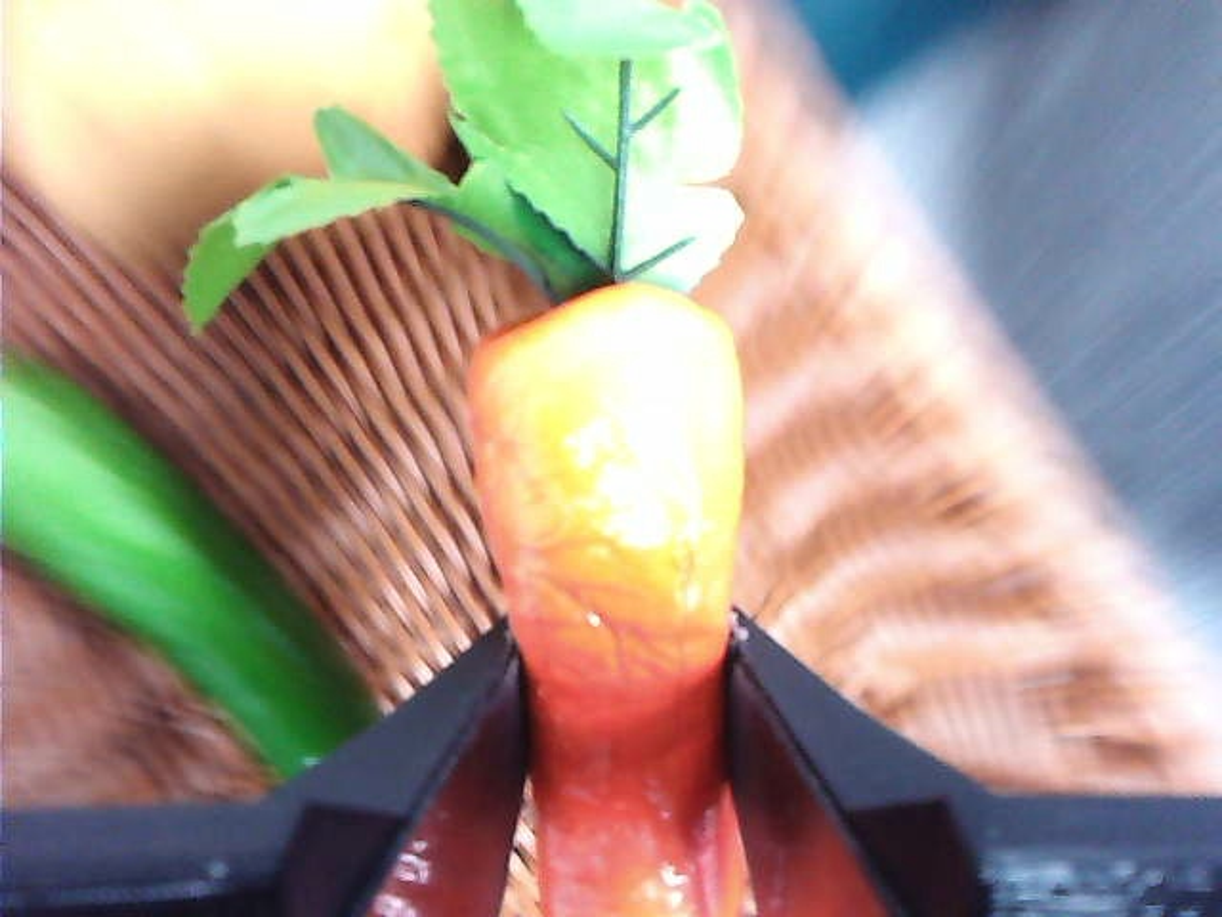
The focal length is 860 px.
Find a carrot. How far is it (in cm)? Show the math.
Location: (604, 400)
Edges: (509, 604), (728, 597)
Apparent span = √((728 − 509)² + (604 − 597)²) = 219 px
True span ≈ 2.8 cm
Distance from the camera = focal length × true span ÷ apparent span = 860 × 2.8 ÷ 219 = 11.0 cm
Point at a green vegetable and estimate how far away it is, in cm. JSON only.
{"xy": [100, 511], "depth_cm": 16.2}
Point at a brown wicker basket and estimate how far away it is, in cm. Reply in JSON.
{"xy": [940, 554], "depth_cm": 17.2}
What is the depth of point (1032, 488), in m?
0.155
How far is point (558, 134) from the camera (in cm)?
11.3
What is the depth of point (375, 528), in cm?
19.5
